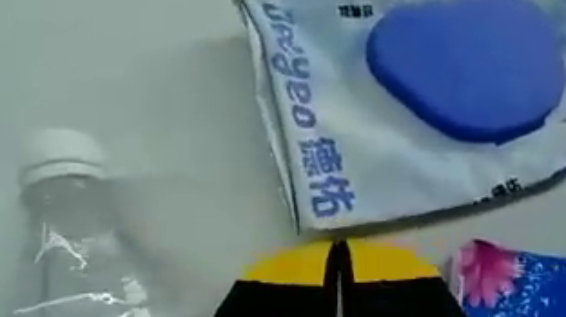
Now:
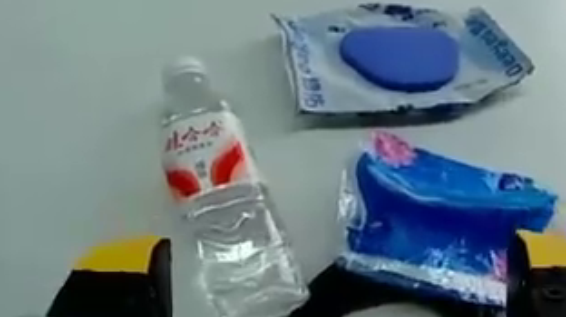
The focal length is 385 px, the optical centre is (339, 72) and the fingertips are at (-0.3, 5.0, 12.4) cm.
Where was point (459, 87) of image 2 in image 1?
out of view
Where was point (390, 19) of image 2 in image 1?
out of view
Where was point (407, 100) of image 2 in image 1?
[503, 169]
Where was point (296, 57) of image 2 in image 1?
[285, 91]
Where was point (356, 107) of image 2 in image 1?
[415, 203]
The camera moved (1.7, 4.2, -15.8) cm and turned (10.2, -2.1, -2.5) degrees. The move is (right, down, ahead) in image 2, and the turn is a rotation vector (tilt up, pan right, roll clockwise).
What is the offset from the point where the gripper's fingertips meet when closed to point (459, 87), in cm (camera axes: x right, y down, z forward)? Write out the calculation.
Match in image 1: out of view, so can't triangulate
Depth: about 30.7 cm
Right of the camera: about 9.9 cm
Down from the camera: about 1.3 cm
Offset = (right, down, depth) - fingertips = (9.9, 1.3, 30.7) - (-0.3, 5.0, 12.4) = (10.2, -3.7, 18.3) cm
Between the fingers? no
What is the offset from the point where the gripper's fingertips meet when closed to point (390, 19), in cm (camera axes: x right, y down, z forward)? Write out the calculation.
Match in image 1: out of view, so can't triangulate
Depth: about 35.8 cm
Right of the camera = (x - centre x) * depth / focal length = (390 - 339) * 35.8 / 385 = 4.7 cm
Down from the camera = (y - centre y) * depth / focal length = (19 - 72) * 35.8 / 385 = -4.9 cm
Offset = (right, down, depth) - fingertips = (4.7, -4.9, 35.8) - (-0.3, 5.0, 12.4) = (5.0, -9.9, 23.4) cm
Between the fingers? no
